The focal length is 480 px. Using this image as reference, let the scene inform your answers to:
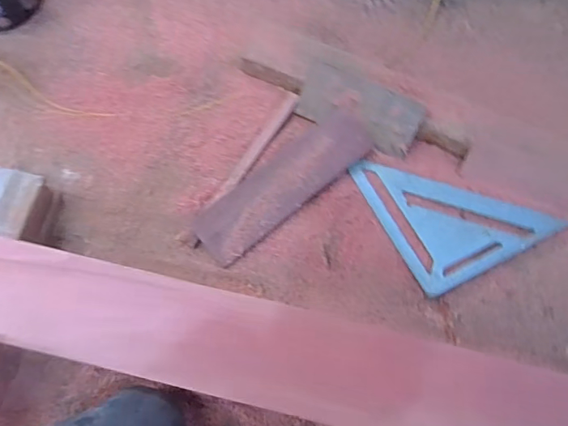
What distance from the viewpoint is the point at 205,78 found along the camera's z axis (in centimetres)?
90.9

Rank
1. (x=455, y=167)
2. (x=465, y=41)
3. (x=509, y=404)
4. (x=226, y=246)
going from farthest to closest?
(x=465, y=41) > (x=455, y=167) > (x=226, y=246) > (x=509, y=404)

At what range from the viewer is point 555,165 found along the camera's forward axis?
874 mm

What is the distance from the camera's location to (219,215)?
79.0cm

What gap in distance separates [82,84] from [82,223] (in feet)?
0.928

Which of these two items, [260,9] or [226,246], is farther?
[260,9]

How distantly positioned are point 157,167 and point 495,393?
0.626 m

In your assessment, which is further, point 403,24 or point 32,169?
point 403,24

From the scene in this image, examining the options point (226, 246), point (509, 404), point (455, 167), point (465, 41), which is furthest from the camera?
point (465, 41)

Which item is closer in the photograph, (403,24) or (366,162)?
(366,162)

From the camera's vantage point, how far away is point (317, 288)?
781mm

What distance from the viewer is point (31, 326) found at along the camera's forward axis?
63.1cm

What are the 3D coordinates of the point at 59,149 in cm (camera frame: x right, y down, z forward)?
(-40.1, -11.4, 85.7)

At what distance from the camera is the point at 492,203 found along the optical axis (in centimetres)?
82.6

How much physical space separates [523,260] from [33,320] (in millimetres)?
768

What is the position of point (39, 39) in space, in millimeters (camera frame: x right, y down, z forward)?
(-483, -343, 947)

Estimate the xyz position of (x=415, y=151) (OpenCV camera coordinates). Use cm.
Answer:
(24.6, -11.4, 89.7)

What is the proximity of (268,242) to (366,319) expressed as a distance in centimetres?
20.2

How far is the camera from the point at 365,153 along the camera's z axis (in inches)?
33.90

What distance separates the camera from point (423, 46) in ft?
3.163

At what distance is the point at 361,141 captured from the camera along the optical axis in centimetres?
86.2

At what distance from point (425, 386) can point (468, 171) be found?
41.9 centimetres

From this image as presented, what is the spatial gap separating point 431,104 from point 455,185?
15.6 centimetres
